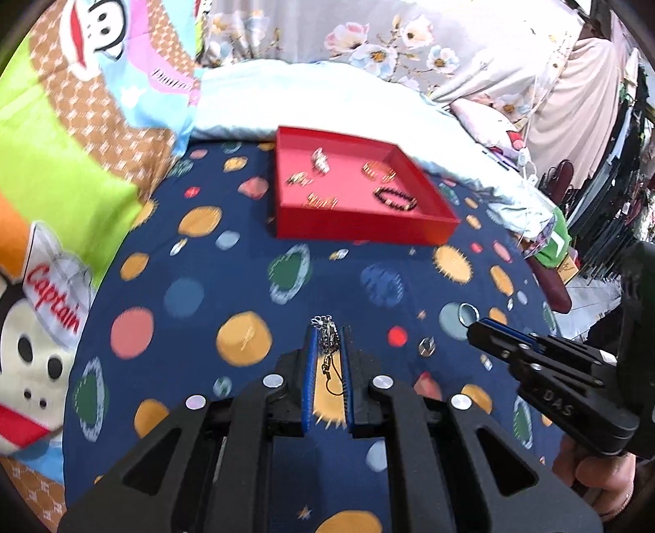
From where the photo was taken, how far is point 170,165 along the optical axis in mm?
331

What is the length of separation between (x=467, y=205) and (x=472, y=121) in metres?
0.782

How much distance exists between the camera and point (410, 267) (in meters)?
0.303

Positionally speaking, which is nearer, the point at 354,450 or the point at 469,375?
the point at 354,450

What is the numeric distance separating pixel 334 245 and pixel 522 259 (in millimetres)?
410

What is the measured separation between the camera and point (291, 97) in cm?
55.2

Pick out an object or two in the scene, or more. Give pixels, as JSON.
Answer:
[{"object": "small silver chain charm", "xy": [328, 334]}]

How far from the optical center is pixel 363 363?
8.7 centimetres

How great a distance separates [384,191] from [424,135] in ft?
1.291

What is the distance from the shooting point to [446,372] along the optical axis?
22.2 cm

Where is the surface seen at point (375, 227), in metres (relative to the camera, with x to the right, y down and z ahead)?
(0.056, -0.046, 0.293)

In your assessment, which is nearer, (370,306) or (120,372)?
(120,372)

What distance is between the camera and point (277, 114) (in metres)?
0.448

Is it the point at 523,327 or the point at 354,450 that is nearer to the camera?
the point at 354,450

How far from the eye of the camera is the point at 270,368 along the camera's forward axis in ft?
0.625

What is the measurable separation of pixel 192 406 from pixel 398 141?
58.8 centimetres

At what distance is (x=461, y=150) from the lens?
2.206 ft

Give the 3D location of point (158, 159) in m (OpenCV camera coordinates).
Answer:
(-0.254, -0.160, 0.296)
